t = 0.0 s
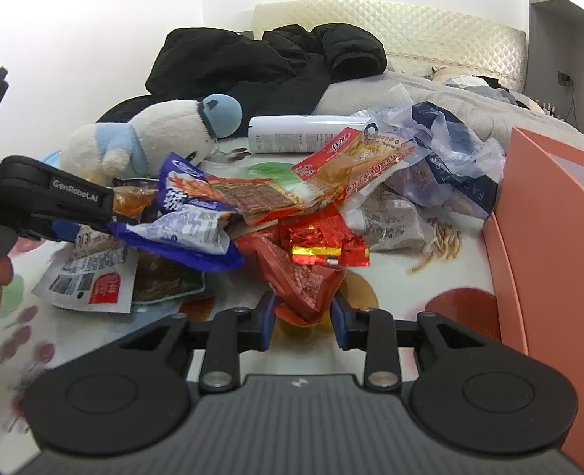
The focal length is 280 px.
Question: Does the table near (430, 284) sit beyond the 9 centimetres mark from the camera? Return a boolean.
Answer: true

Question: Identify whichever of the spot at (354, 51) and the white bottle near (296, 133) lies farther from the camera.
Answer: spot at (354, 51)

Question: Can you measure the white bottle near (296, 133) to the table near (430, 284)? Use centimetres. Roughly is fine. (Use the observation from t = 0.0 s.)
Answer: 28

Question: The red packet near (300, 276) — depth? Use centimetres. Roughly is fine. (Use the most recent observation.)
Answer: 14

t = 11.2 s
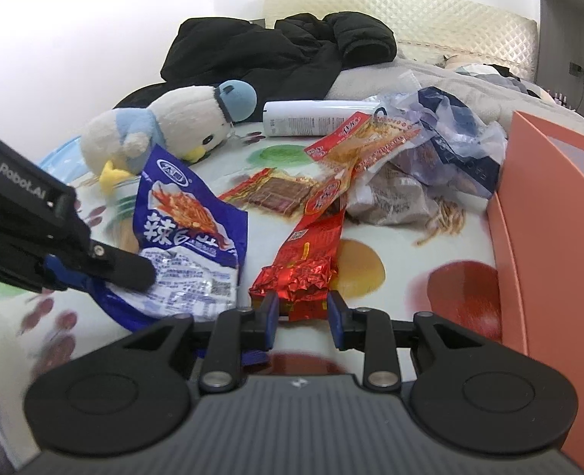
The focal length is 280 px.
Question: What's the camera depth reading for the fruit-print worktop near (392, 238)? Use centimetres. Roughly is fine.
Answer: 24

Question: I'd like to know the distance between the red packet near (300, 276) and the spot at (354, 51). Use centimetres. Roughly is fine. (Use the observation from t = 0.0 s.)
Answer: 56

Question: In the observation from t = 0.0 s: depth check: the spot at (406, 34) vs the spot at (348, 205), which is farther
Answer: spot at (406, 34)

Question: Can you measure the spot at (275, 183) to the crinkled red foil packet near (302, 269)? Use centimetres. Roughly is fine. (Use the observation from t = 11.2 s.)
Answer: 17

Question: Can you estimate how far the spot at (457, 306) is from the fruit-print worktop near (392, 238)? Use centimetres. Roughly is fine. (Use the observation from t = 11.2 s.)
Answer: 9

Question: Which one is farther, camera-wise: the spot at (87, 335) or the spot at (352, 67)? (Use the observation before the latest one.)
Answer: spot at (352, 67)

